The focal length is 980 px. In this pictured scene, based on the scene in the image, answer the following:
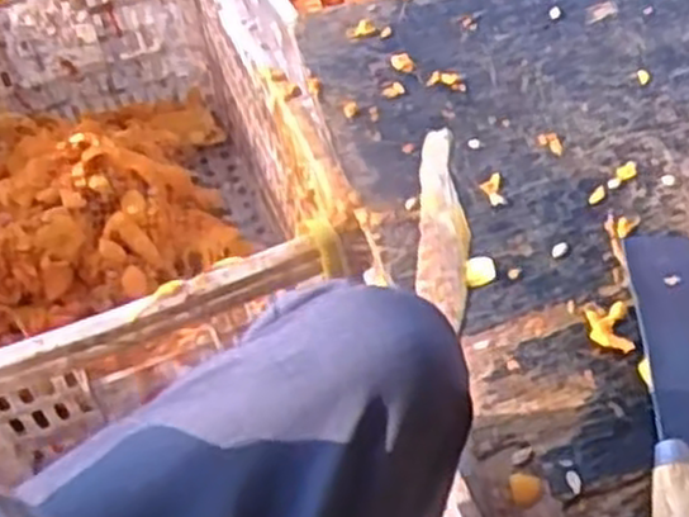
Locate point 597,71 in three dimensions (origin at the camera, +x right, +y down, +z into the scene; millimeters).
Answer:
(215, -158, 808)

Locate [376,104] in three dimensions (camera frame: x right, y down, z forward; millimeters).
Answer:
(28, -128, 802)

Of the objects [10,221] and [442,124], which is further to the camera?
[10,221]

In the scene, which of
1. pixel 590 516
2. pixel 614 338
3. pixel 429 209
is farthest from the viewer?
pixel 429 209

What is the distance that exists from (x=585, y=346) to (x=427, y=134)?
0.22 meters

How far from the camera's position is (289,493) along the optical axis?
0.45m

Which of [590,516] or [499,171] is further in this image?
[499,171]

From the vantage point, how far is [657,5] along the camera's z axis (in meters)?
0.86

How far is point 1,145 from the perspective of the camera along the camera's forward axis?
3.740 ft

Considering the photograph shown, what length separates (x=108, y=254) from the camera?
1.03 meters

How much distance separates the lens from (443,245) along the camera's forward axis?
2.318 ft

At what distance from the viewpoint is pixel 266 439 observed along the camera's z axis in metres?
0.45

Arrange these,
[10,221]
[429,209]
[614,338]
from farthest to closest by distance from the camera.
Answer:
1. [10,221]
2. [429,209]
3. [614,338]

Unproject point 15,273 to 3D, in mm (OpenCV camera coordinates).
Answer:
(-328, 13, 1008)

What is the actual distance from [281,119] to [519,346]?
1.029 feet

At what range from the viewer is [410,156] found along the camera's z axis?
75.9 centimetres

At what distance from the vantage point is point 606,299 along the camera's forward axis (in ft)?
2.19

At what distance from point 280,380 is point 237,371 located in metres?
0.03

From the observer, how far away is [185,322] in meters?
0.73

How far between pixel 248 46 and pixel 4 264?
34.4 cm

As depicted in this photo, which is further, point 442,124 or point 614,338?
point 442,124

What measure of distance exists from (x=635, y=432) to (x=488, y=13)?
42.0 cm

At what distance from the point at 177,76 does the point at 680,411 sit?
31.55 inches
